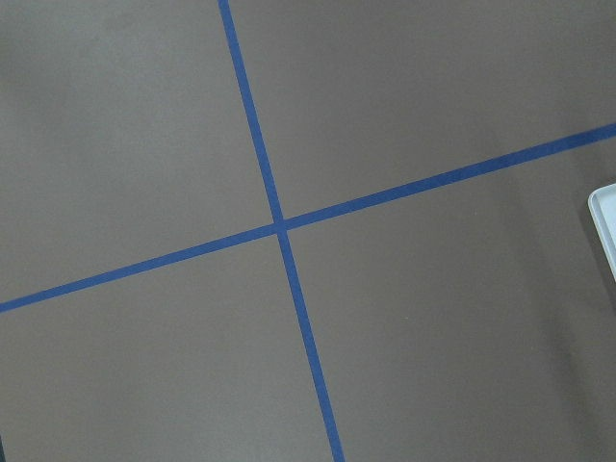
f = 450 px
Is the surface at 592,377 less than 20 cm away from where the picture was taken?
no
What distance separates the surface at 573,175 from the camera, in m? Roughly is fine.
0.34 m
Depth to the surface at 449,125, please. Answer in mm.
370 mm
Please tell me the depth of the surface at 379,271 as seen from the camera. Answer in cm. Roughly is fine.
39 cm
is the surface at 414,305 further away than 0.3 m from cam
yes
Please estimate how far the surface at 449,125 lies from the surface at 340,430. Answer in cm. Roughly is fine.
28 cm
